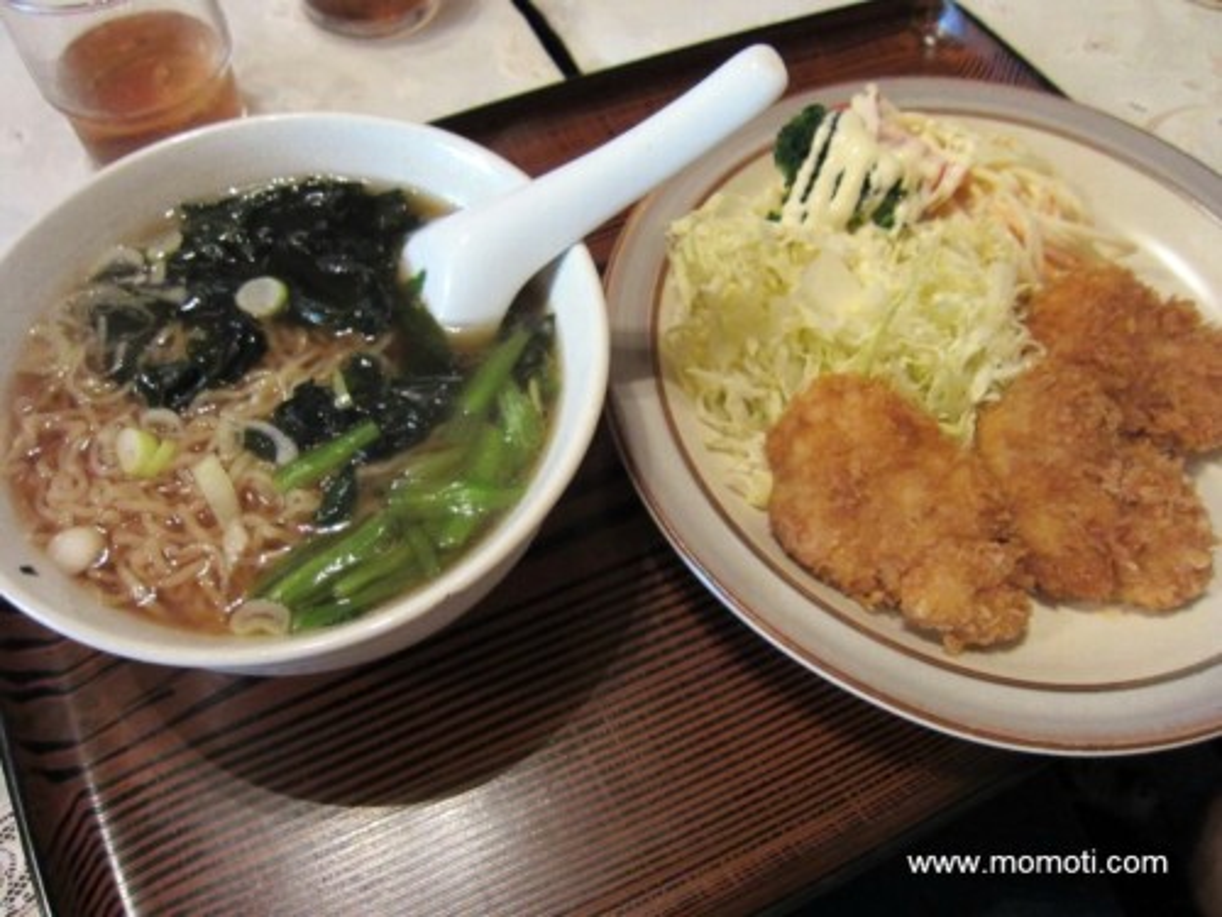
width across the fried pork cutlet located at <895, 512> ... 6 centimetres
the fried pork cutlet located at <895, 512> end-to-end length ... 10 centimetres
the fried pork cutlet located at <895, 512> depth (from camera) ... 46 centimetres
